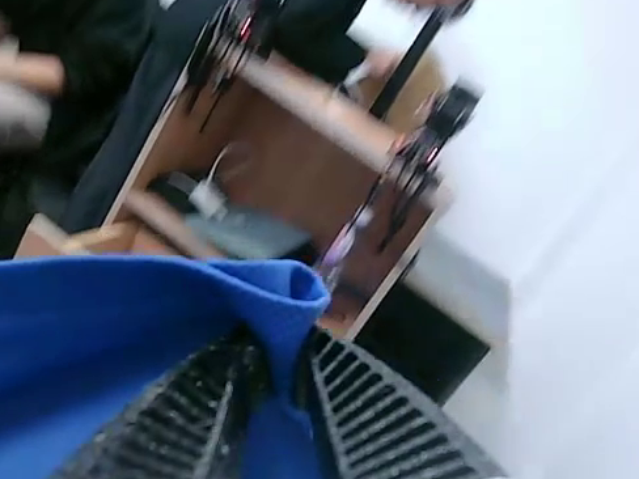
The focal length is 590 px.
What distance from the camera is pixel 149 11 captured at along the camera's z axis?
1327 millimetres

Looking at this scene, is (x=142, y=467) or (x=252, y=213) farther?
(x=252, y=213)

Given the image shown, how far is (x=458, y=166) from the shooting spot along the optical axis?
199.8 centimetres

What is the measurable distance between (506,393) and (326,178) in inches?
41.33

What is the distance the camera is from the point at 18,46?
137.7 cm

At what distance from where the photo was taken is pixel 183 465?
3.45 inches

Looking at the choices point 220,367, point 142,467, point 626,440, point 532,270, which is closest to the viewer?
point 142,467

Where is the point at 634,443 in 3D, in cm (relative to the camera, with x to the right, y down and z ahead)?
(77.0, 49.8, 146.6)

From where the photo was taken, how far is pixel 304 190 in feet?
4.299

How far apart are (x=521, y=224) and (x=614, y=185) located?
30.7 centimetres

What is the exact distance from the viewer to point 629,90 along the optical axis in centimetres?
180.9

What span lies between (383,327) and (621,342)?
0.682 meters

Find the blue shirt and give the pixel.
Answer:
(70, 354)

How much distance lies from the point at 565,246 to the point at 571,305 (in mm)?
199

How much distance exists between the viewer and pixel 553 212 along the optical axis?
196.6 centimetres

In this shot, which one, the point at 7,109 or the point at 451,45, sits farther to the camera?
the point at 451,45

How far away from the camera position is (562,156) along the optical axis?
1911mm

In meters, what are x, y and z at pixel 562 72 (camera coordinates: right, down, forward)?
(0.757, -0.520, 1.842)
